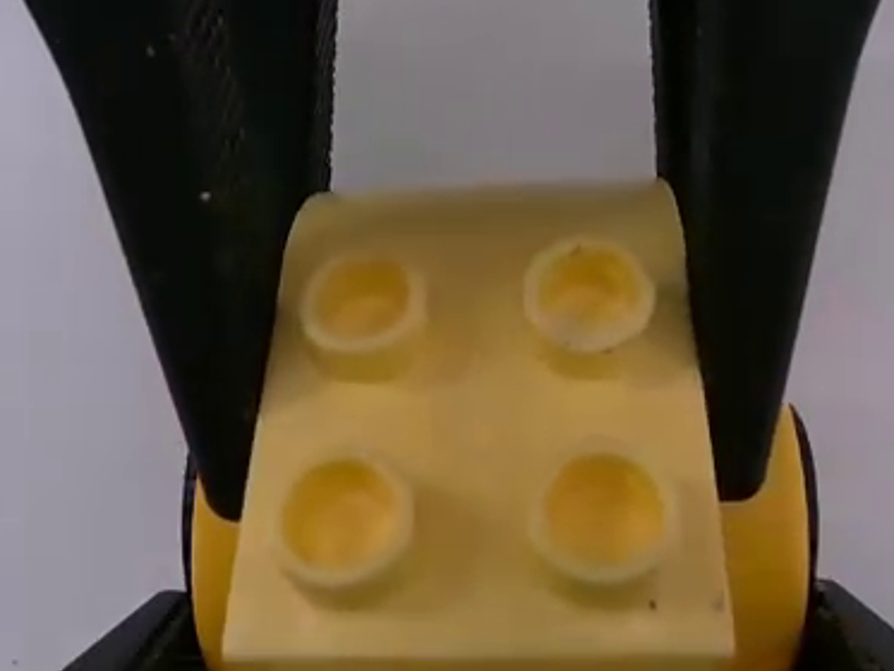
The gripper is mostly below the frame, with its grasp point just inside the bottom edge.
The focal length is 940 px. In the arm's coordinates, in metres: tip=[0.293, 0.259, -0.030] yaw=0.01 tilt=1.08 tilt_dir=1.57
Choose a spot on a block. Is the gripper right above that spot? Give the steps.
Block: at (480, 521)
Where the gripper would land: (493, 643)
Gap right in the image ≈ -0.002 m
Gap up in the image ≈ -0.002 m
Image right, in the arm's axes = (cos(yaw), sin(yaw)) = (cos(0.01), sin(0.01)) = (1.000, 0.010)
Image up, in the arm's axes = (-sin(yaw), cos(yaw)) = (-0.010, 1.000)
Move = gap right × image right + gap up × image up = -0.002 × (1.000, 0.010) + (-0.002) × (-0.010, 1.000) = (-0.002, -0.002) m
Goal = tip + move = (0.293, 0.259) + (-0.002, -0.002) = (0.291, 0.257) m
Length of the move = √((-0.002)² + (-0.002)²) = 0.003 m
Lined up (within 0.02 m)? 0.003 < 0.02, so yes
